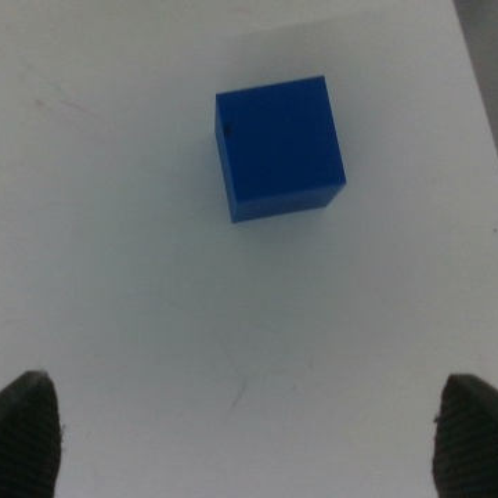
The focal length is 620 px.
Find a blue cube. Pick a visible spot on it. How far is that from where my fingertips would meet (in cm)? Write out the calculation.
Where the fingertips would meet: pixel (245, 420), depth ≈ 11.9 cm
Blue cube: pixel (275, 129), depth ≈ 27.0 cm
Forward = object depth − fingertip depth = 27.0 − 11.9 = 15.1 cm
Right of the fingertips ≈ 2.3 cm
Down from the fingertips ≈ -8.5 cm
Total distance = √(forward² + right² + down²) = √(15.1² + 2.3² + (-8.5)²) = 17.5 cm
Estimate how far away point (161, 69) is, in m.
0.328
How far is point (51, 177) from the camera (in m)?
0.318
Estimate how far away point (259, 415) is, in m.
0.300
